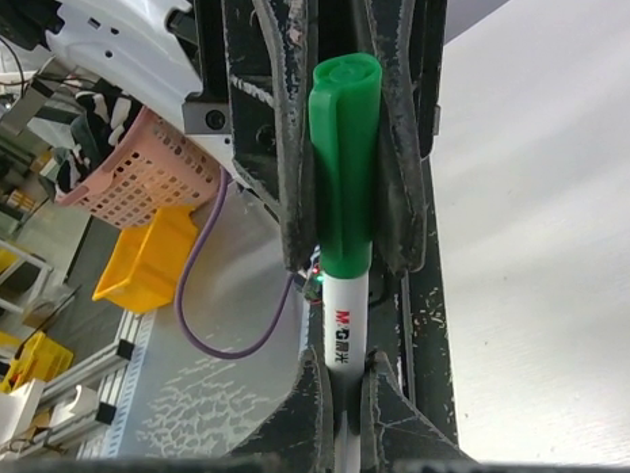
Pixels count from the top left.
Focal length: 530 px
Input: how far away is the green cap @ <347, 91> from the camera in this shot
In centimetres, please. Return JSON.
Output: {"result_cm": 8.4}
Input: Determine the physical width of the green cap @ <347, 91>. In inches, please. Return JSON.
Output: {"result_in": 0.4}
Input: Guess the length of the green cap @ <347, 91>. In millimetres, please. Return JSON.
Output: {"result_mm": 41}
